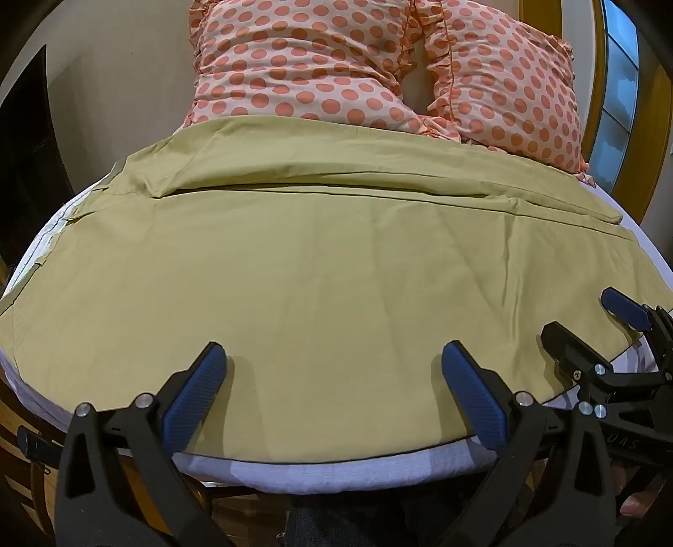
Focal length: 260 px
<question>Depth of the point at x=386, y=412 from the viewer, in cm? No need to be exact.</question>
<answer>Roughly 9 centimeters.</answer>
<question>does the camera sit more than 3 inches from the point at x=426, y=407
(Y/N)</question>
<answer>Y</answer>
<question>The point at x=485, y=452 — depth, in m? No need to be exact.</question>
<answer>Approximately 0.08 meters.</answer>
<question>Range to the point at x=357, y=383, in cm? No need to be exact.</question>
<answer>That's 10 centimeters.</answer>
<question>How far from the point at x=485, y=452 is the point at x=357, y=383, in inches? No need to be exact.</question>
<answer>Best guess: 3 inches.</answer>
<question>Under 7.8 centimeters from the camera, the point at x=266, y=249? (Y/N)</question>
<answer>N</answer>
